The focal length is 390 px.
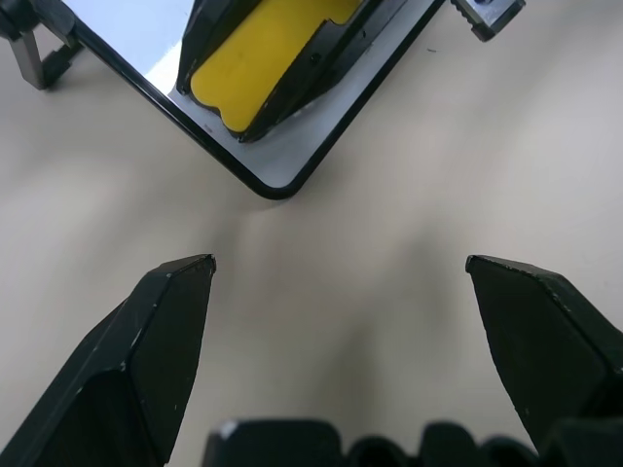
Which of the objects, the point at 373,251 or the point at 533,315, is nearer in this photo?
the point at 533,315

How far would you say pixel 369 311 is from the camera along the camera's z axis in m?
0.138

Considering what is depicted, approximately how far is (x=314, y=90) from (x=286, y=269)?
66 mm

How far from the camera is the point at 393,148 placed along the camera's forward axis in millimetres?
161

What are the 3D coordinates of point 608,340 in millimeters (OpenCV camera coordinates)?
(49, 17, 62)

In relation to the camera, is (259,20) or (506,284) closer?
(506,284)

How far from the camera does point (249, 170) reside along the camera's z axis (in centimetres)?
14.6

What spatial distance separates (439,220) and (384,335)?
49mm

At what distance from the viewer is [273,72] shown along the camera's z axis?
0.121 meters

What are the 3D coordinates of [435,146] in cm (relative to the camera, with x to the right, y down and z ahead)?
(5.2, -3.7, 16.0)

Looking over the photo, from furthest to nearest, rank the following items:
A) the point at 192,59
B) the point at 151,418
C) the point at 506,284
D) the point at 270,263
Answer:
the point at 270,263, the point at 192,59, the point at 506,284, the point at 151,418

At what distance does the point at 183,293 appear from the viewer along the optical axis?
80mm

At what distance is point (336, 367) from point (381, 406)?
0.063ft

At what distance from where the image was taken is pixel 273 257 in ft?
0.493

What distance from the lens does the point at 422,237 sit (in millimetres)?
146

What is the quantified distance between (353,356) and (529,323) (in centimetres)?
6.8

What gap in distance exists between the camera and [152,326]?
65mm

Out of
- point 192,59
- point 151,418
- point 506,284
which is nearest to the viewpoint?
point 151,418

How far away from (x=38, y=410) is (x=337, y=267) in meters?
0.105

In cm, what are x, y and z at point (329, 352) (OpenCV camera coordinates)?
(0.6, 4.1, 13.5)

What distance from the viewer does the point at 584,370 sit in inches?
2.48

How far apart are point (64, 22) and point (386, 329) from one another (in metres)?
0.149

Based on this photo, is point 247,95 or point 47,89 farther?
point 47,89
